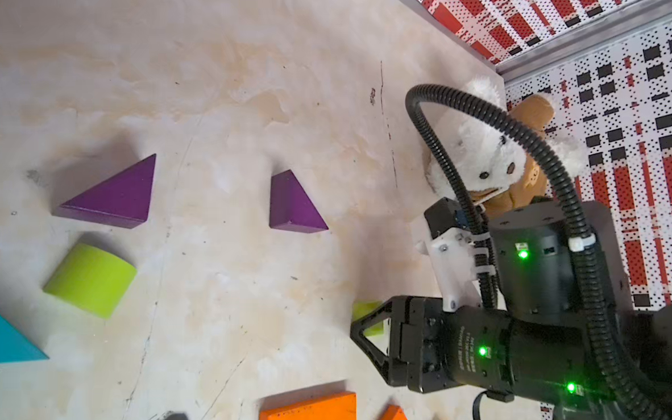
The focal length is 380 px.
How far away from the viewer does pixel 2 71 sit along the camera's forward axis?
0.233 meters

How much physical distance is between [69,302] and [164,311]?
0.175 feet

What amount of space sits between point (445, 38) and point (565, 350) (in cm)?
49.6

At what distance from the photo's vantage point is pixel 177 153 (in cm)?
28.9

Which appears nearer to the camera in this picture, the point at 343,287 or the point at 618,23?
the point at 343,287

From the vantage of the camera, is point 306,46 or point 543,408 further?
point 543,408

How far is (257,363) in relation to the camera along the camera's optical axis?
0.995 feet

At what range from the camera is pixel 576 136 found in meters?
0.660

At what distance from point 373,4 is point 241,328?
0.385 metres

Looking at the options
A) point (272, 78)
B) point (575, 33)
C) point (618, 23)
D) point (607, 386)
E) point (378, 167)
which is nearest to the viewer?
point (607, 386)

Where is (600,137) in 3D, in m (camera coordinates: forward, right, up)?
(0.632, 0.463, 0.118)

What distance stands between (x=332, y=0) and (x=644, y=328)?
1.308 feet

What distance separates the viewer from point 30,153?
0.235 metres

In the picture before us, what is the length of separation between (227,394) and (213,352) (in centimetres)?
3.1

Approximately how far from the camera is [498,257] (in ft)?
0.757

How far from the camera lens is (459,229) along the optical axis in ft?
1.031

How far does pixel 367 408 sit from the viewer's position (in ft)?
1.209

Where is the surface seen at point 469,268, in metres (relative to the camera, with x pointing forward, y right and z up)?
(0.311, 0.113, -0.046)

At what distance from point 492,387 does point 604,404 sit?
2.90 inches

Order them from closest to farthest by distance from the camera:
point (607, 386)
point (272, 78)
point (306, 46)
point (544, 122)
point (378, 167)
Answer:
point (607, 386) → point (272, 78) → point (306, 46) → point (378, 167) → point (544, 122)

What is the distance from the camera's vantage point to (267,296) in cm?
31.8

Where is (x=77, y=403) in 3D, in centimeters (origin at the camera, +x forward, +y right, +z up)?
(22.9, -14.5, -10.3)

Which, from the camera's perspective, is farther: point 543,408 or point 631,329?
point 543,408
